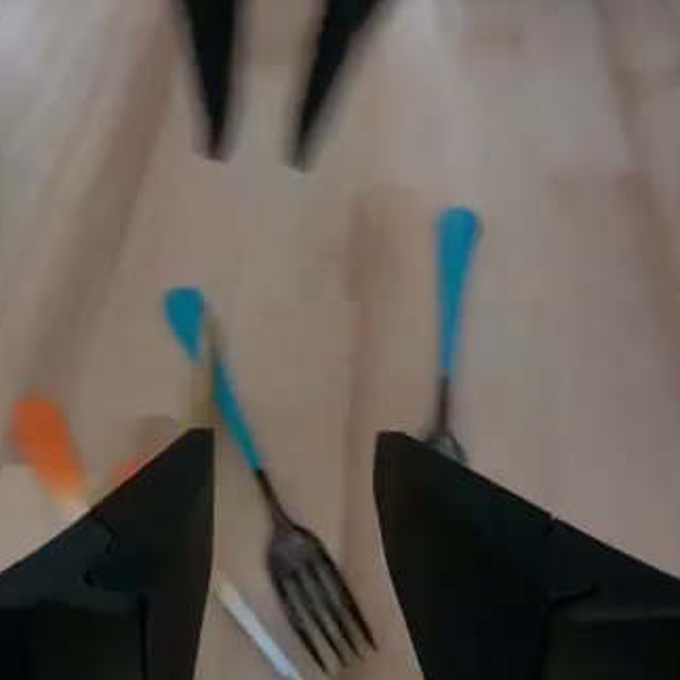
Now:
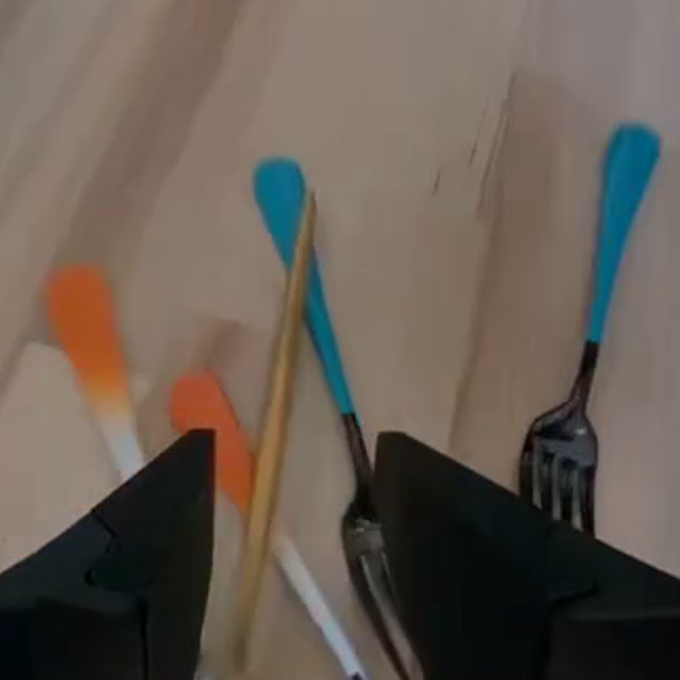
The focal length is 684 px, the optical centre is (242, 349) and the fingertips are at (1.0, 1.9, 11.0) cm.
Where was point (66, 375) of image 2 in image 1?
[33, 483]
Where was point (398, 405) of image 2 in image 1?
[298, 458]
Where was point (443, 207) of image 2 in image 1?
[316, 297]
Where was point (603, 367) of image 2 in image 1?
[458, 393]
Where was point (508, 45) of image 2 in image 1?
[352, 169]
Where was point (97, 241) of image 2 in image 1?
[49, 377]
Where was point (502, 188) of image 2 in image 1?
[360, 274]
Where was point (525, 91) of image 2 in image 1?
[370, 200]
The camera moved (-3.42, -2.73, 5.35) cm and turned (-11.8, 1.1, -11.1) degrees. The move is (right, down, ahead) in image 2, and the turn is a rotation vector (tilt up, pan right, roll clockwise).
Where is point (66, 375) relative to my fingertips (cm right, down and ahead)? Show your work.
Match in image 1: (33, 483)
Lens distortion: small
With the camera's turn undone = (33, 483) rotated by (11.8, -1.1, 11.1) degrees = (13, 298)
Parallax in y = 298 - 375 = -77 px
Pixels from centre = 298 - 349 = -51 px
Depth = (focal length × move down - pixels from centre × move ahead) / parallax = (684 × (-2.73) - (-51) × 5.35) / (-77) = (-1867.32 - (-272.85)) / (-77) = -1594.47 / (-77) = 20.7 cm
Right of the camera = (x - centre x) × depth / focal length = (66 - 242) × 20.7 / 684 = -5.3 cm
Down from the camera = (y - centre y) × depth / focal length = (375 - 349) × 20.7 / 684 = 0.8 cm
From the fingertips = (right, down, depth) - fingertips = (-5.3, 0.8, 20.7) - (1.0, 1.9, 11.0) = (-6.3, -1.1, 9.7) cm
Between the fingers? no
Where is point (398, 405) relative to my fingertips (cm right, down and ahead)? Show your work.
Match in image 1: (298, 458)
Lens distortion: small
With the camera's turn undone = (298, 458) rotated by (11.8, -1.1, 11.1) degrees = (276, 324)
Parallax in x = 276 - 398 = -122 px
Pixels from centre = 276 - 242 = 34 px
Depth = (focal length × move right - pixels from centre × move ahead) / parallax = (684 × (-3.42) - 34 × 5.35) / (-122) = (-2339.28 - 181.9) / (-122) = -2521.18 / (-122) = 20.7 cm
Right of the camera = (x - centre x) × depth / focal length = (398 - 242) × 20.7 / 684 = 4.7 cm
Down from the camera = (y - centre y) × depth / focal length = (405 - 349) × 20.7 / 684 = 1.7 cm
From the fingertips = (right, down, depth) - fingertips = (4.7, 1.7, 20.7) - (1.0, 1.9, 11.0) = (3.7, -0.2, 9.7) cm
Between the fingers? no
